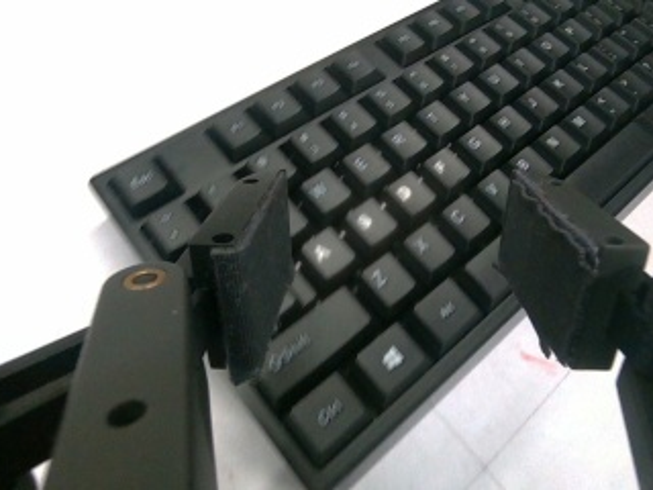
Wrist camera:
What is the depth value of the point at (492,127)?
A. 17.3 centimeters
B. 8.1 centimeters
A.
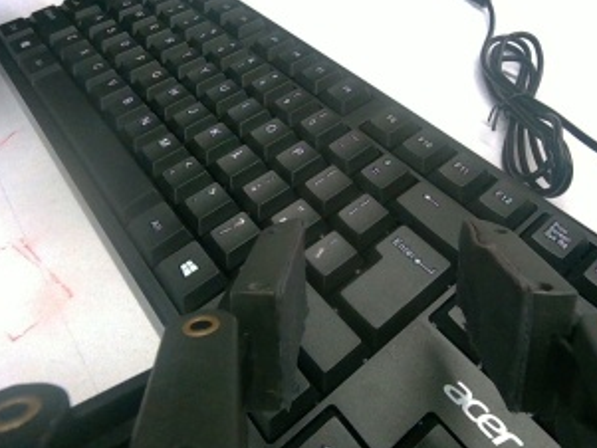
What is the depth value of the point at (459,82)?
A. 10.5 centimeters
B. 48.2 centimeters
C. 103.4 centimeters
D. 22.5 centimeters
D.
